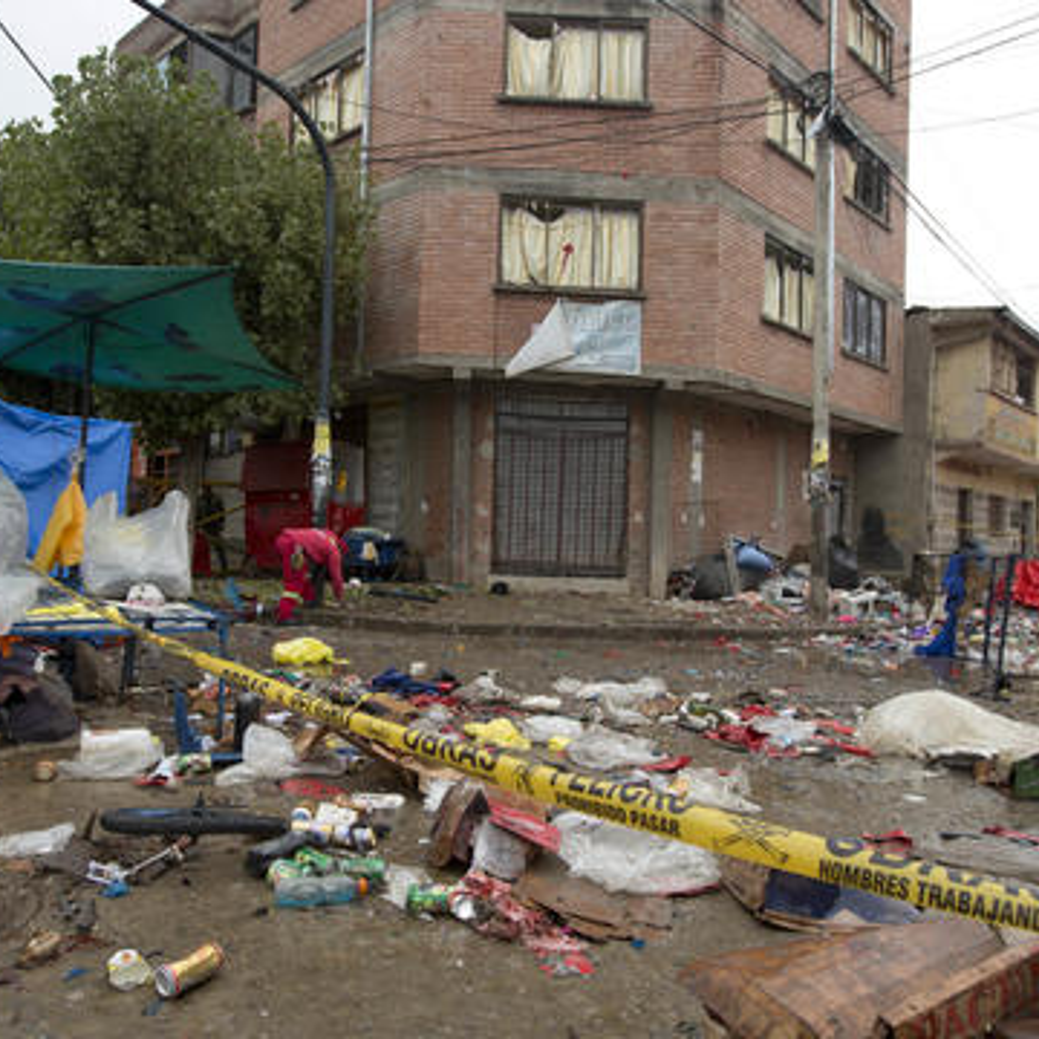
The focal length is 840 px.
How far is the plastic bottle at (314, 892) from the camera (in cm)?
287.3
